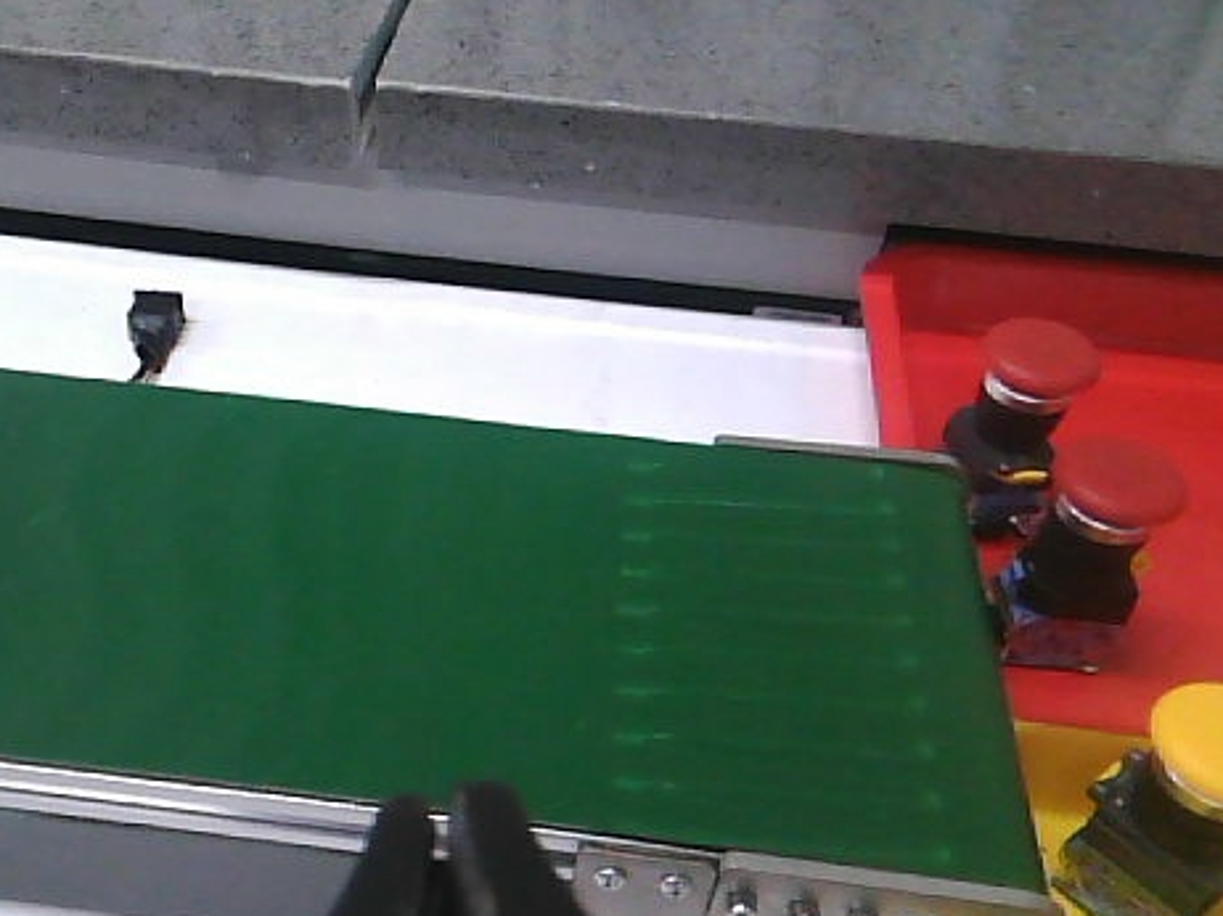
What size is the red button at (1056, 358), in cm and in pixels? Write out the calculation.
Actual size ≈ 3.4 cm
Opposite edges: (988, 358), (1097, 358)
Size in the image = 1097 − 988 = 109 px
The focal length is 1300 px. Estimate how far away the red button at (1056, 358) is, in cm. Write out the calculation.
Distance = focal length × actual size ÷ size in the image = 1300 × 3.4 ÷ 109 = 40.6 cm
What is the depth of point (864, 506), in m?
0.392
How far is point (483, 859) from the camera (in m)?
0.097
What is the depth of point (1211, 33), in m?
0.564
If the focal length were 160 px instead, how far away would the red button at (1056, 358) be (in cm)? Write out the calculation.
Distance = focal length × actual size ÷ size in the image = 160 × 3.4 ÷ 109 = 5.0 cm
